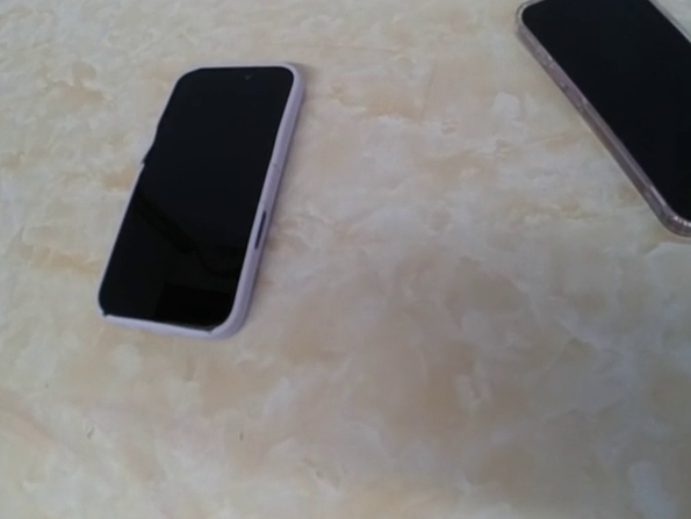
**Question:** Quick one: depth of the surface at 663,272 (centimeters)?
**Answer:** Approx. 23.4 centimeters

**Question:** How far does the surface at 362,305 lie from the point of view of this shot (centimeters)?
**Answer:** Approx. 25.3 centimeters

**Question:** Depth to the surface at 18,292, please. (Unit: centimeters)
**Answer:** Approx. 29.1 centimeters

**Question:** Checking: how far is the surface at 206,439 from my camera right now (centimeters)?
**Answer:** Approx. 24.0 centimeters

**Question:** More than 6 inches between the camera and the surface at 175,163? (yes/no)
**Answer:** Yes

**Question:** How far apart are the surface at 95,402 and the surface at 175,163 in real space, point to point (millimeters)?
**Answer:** Approx. 123 millimeters

